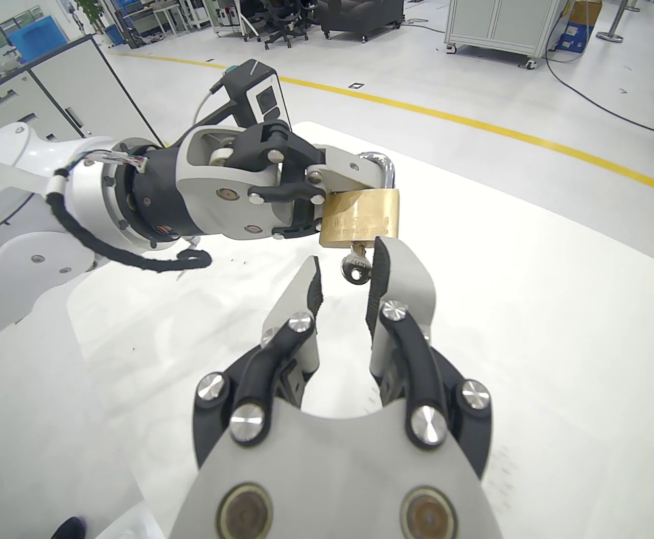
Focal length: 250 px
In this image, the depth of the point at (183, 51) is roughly 3.88 meters.
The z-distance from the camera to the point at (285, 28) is 3.43 meters.
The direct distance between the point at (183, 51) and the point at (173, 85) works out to 1.62 meters.
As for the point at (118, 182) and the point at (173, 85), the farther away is the point at (173, 85).
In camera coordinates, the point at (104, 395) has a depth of 0.29 meters.
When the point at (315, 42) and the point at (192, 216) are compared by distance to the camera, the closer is the point at (192, 216).
